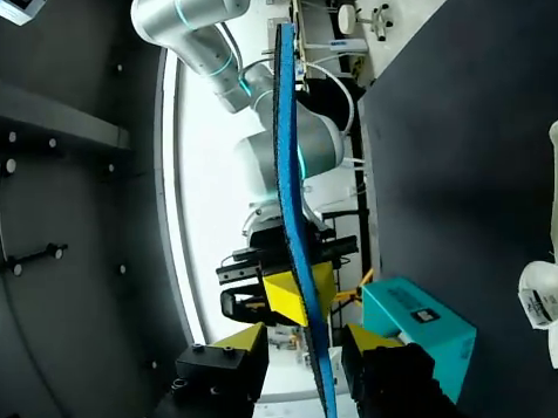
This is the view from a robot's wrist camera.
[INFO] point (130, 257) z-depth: 2.90 m
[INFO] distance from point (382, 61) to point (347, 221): 2.07 m
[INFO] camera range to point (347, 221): 3.20 m
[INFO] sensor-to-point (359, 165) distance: 3.22 m
